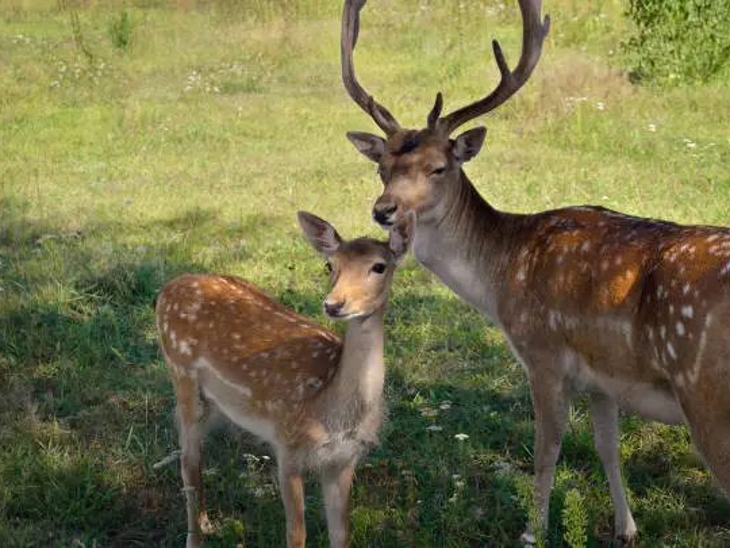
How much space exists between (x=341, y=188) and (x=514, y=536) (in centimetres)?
1082

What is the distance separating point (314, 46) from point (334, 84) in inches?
143

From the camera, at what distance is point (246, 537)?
849cm

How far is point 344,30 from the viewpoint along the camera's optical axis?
36.8 feet

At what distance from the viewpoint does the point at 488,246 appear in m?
9.33

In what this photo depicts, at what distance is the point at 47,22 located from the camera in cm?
3675

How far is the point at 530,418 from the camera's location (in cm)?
1053

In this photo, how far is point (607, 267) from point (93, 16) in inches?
1186

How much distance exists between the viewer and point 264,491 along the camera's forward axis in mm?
8987

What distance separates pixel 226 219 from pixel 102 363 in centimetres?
574

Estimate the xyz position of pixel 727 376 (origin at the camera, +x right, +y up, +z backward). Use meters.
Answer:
(1.21, -0.34, -6.54)

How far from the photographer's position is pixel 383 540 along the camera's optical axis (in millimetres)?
8258

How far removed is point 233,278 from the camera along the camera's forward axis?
9.76 meters

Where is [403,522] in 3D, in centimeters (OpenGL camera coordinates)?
(17, -108, -851)

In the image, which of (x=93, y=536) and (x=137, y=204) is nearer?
(x=93, y=536)

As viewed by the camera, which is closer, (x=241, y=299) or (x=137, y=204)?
(x=241, y=299)

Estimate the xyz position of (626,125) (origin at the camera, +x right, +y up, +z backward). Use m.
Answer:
(3.08, 1.75, -23.19)

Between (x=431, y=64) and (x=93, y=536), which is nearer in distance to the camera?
(x=93, y=536)

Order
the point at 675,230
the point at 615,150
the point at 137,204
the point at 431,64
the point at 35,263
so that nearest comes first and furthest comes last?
the point at 675,230 < the point at 35,263 < the point at 137,204 < the point at 615,150 < the point at 431,64

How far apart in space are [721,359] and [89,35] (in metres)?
27.7

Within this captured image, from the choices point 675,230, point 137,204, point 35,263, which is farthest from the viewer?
point 137,204

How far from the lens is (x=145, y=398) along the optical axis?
425 inches

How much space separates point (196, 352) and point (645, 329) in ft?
7.49
